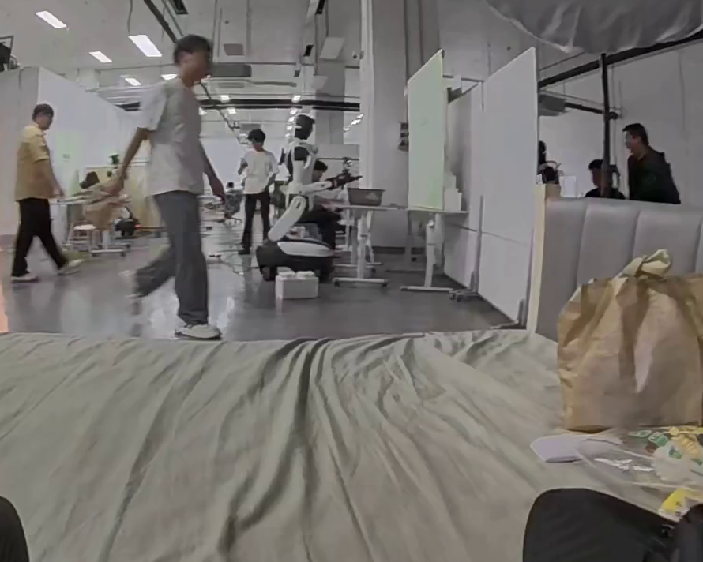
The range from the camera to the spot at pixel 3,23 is 4.73 meters.
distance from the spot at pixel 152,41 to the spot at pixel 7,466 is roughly 7.68 meters
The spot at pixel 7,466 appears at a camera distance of 0.41 meters.
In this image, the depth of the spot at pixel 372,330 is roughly 2.82 meters.
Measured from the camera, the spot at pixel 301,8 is 6.48 meters away.
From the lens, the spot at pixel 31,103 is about 5.27 meters away.
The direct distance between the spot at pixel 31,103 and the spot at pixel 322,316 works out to 5.89 meters.
